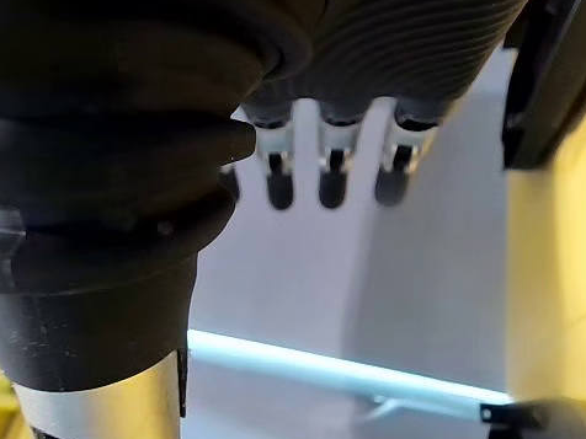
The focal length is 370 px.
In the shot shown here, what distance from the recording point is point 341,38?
0.08 m

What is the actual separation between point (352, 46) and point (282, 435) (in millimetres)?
812

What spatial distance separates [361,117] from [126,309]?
9.1 centimetres

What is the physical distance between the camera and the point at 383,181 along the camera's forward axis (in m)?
0.19

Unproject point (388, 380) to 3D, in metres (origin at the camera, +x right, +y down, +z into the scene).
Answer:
(0.194, 0.328, 0.740)

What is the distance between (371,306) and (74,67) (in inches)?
32.19

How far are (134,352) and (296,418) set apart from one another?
0.78 metres

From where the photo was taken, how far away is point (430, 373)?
2.396 ft

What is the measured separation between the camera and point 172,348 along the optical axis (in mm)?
74

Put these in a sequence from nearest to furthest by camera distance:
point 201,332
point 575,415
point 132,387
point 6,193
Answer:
point 6,193, point 132,387, point 575,415, point 201,332

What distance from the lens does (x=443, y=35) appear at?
7.5 cm

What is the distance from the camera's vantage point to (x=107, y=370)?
6.6cm

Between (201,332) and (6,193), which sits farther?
(201,332)

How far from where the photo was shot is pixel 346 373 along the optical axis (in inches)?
29.97

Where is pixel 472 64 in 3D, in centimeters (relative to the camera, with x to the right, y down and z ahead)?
(4.0, -3.4, 8.6)

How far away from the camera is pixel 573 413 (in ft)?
0.59

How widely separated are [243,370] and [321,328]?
198mm

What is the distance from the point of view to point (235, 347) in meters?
0.83

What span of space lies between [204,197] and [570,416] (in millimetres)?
220

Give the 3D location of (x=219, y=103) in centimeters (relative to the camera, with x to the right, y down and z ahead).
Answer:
(-1.2, -1.9, 6.3)

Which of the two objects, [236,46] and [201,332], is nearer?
[236,46]

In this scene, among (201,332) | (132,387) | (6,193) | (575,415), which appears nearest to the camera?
(6,193)

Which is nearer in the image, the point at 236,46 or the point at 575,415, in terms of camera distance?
the point at 236,46
